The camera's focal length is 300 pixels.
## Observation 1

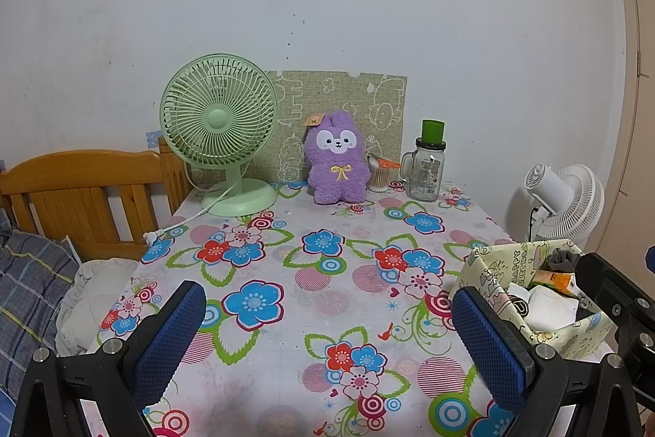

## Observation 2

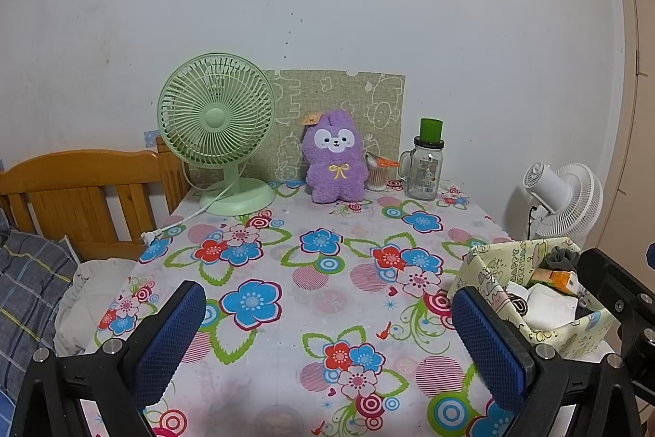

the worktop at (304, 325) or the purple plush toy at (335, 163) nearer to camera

The worktop.

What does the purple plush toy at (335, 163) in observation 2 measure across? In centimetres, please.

12.8 centimetres.

